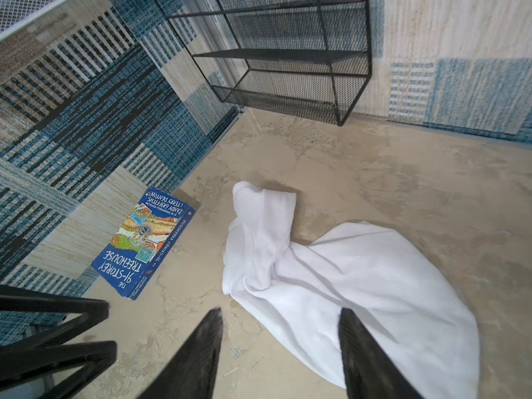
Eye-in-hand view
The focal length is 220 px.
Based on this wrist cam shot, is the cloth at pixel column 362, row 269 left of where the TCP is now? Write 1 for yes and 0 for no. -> 0
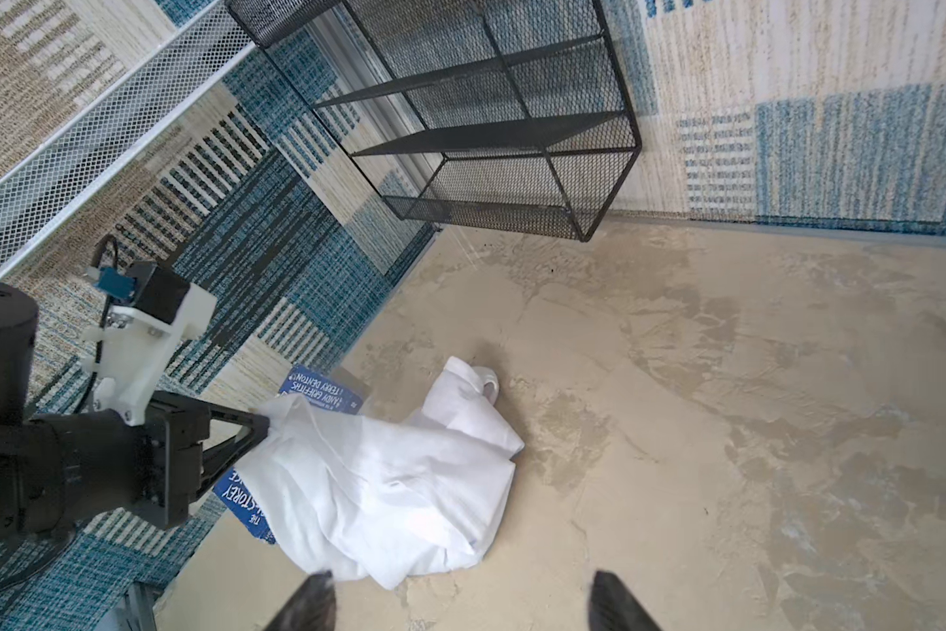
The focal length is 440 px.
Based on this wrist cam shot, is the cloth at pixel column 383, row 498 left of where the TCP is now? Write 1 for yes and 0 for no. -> 1
